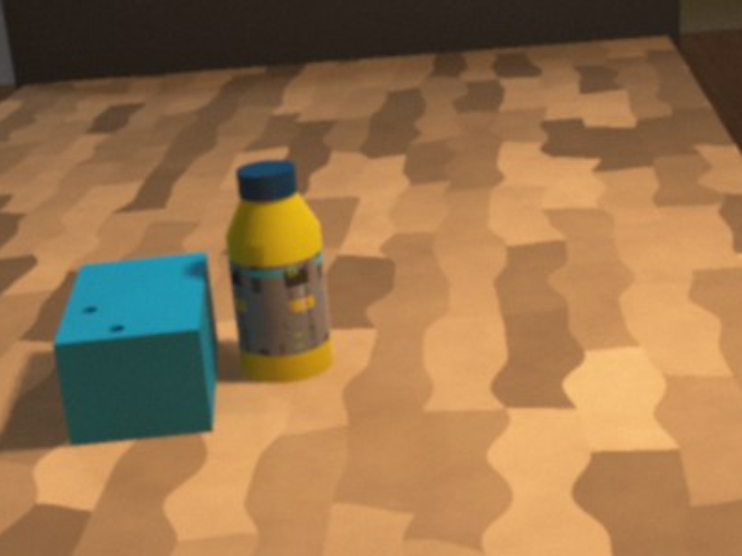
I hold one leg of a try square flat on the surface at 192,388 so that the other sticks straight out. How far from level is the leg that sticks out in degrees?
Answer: 0°
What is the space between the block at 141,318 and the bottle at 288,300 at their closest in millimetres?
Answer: 13 millimeters
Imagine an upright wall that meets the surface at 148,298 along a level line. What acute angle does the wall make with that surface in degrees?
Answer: 90°
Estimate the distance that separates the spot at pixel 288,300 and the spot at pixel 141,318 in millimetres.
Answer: 77 millimeters
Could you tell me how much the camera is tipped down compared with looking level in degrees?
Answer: 21°
